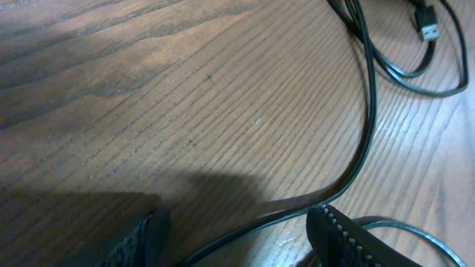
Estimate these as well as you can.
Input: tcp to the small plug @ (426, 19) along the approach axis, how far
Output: around 0.182 meters
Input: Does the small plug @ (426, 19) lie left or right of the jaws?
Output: right
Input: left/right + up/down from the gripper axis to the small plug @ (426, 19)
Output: right by 0.179 meters, up by 0.070 meters
